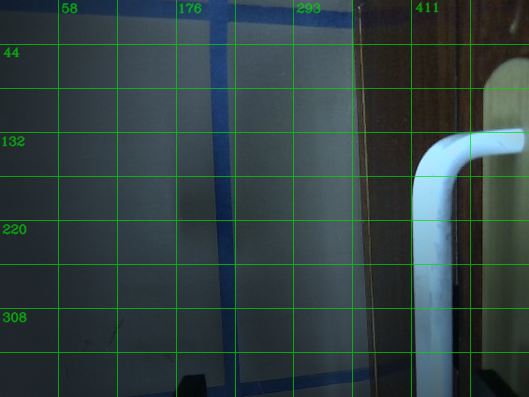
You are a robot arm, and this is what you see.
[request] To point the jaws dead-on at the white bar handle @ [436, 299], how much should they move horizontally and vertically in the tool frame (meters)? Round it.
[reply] 0.03 to the right; 0.04 up
